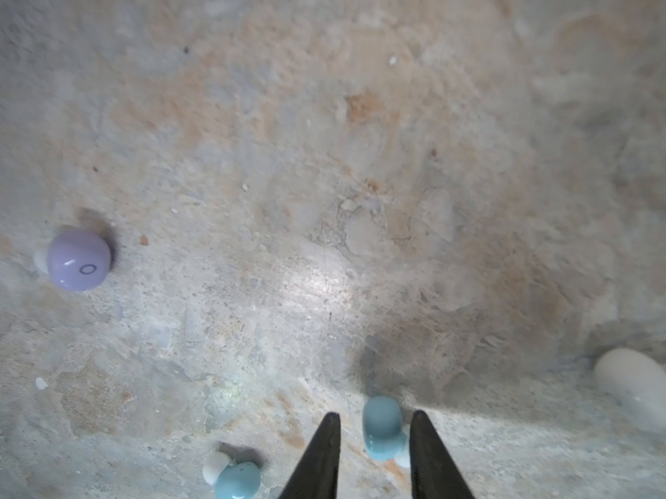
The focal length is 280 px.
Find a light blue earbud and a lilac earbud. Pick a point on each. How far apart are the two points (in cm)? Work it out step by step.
Light blue earbud: at (381, 425), depth: about 9.7 cm
Lilac earbud: at (78, 258), depth: about 9.3 cm
Gap in the image plane: about 11.4 cm
Depth gap = 9.7 - 9.3 = 0.4 cm
Straight-line distance = sqrt(gap in the image plane^2 + depth gap^2) = sqrt(11.4^2 + 0.4^2) = 11.4 cm
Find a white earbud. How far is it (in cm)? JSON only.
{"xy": [638, 389], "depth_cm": 7.1}
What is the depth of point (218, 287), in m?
0.10
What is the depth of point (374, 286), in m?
0.09
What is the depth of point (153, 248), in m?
0.10
